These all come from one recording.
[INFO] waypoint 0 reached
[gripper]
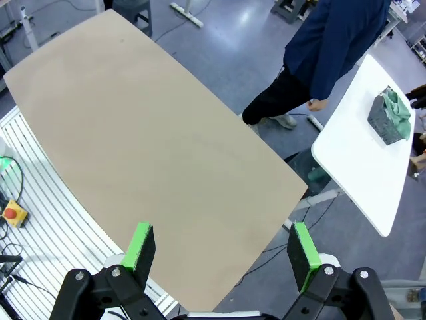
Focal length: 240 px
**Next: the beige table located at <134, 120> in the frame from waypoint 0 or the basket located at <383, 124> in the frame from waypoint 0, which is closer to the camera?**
The beige table

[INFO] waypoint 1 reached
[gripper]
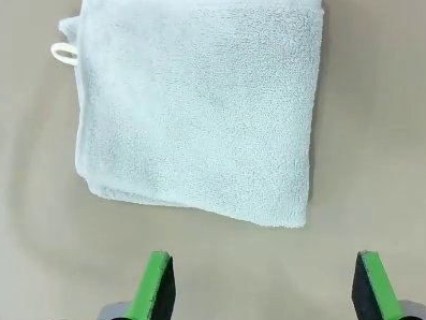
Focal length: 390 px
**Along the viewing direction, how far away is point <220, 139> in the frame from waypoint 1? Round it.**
Around 28 centimeters

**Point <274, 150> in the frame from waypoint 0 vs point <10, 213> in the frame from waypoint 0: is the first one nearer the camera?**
No

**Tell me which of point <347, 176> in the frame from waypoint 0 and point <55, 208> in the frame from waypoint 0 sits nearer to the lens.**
Point <55, 208> in the frame from waypoint 0

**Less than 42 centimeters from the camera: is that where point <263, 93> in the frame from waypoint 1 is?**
Yes

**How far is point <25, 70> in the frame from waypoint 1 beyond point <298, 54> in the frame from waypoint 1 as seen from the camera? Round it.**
Around 8 centimeters

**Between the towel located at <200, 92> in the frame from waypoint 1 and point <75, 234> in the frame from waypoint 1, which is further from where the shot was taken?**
Point <75, 234> in the frame from waypoint 1

